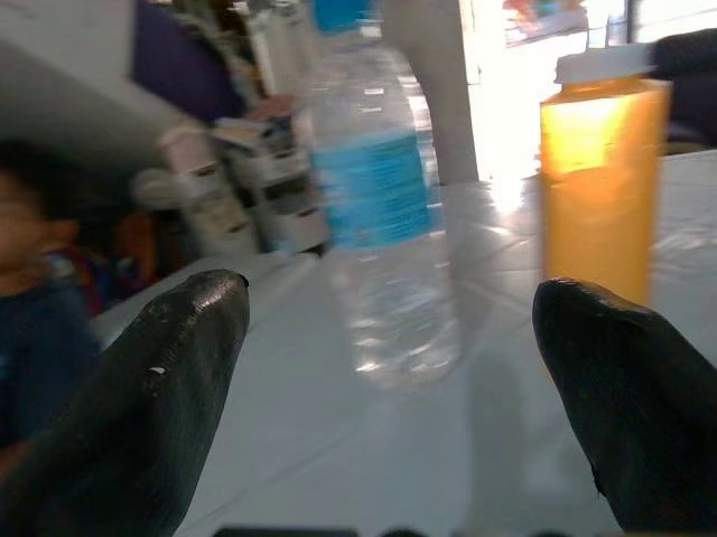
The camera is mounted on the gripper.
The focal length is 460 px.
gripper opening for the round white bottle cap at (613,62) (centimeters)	1.3
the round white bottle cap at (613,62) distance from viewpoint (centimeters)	18.2
